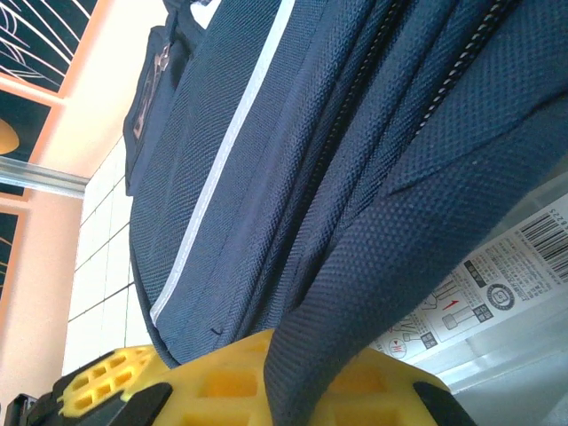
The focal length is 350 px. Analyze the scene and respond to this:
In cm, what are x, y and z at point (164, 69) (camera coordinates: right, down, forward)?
(-8.9, -11.0, 26.0)

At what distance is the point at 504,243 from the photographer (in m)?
0.124

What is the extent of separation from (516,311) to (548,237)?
0.089 ft

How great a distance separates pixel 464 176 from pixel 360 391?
42mm

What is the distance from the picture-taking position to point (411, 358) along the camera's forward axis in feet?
0.451

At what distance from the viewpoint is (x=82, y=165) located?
77.0 centimetres

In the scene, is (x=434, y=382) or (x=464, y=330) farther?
(x=464, y=330)

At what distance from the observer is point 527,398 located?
115 mm

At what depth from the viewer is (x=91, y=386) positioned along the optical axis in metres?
0.214

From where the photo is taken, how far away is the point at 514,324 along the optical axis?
0.118 meters

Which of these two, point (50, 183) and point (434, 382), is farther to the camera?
point (50, 183)

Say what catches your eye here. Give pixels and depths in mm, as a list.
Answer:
- backpack (373, 248): 59 mm
- white packet (497, 293): 122 mm

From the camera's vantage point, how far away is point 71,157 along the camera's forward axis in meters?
0.741

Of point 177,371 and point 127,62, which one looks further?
point 127,62

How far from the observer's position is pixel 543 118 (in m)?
0.056

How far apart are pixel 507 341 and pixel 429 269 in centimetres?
8.8

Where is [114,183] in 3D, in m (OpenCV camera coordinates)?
(-0.302, -0.060, 0.623)

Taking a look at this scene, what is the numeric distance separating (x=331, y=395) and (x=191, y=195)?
0.115 m
